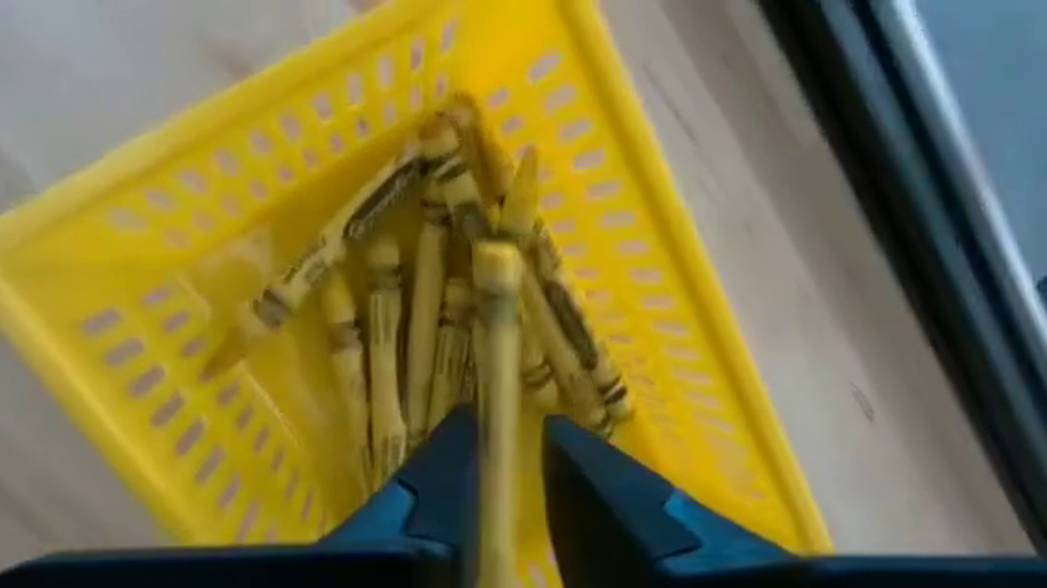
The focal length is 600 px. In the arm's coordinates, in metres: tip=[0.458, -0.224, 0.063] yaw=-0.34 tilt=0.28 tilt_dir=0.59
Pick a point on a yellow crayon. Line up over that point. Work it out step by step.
Yellow crayon: pixel (498, 351)
Going straight down, the gripper lands at: (486, 388)
Offset right in the image ≈ 0.002 m
Offset up in the image ≈ 0.009 m
Image right, in the arm's axes = (cos(yaw), sin(yaw)) = (cos(-0.34), sin(-0.34)) = (0.943, -0.333)
Image up, in the arm's axes = (-sin(yaw), cos(yaw)) = (0.333, 0.943)
Move = offset right × image right + offset up × image up = 0.002 × (0.943, -0.333) + 0.009 × (0.333, 0.943) = (0.005, 0.008) m
New position = tip + move = (0.458, -0.224) + (0.005, 0.008) = (0.463, -0.216) m
Length of the move = √(0.005² + 0.008²) = 0.009 m
Lined up before the move (within 0.02 m)? 0.009 < 0.02, so yes
